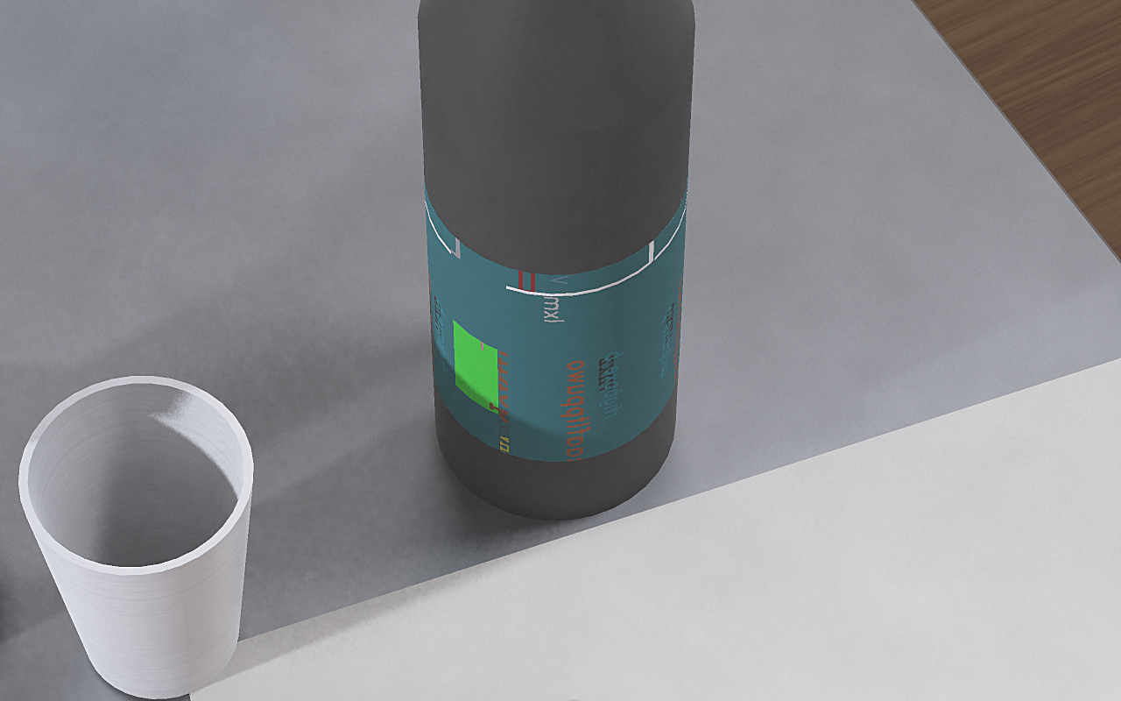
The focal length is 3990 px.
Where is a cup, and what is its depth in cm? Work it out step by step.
Position in the image: (141, 509)
Edge pixels: (30, 526), (246, 546)
Span in the image = sqrt((246 - 30)^2 + (546 - 526)^2) = 217 px
True span ≈ 7.2 cm
Distance = focal length * true span / span in the image = 3990 * 7.2 / 217 = 132.4 cm
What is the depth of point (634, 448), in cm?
140.9
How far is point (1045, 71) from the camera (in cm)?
245.6
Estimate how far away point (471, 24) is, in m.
1.233
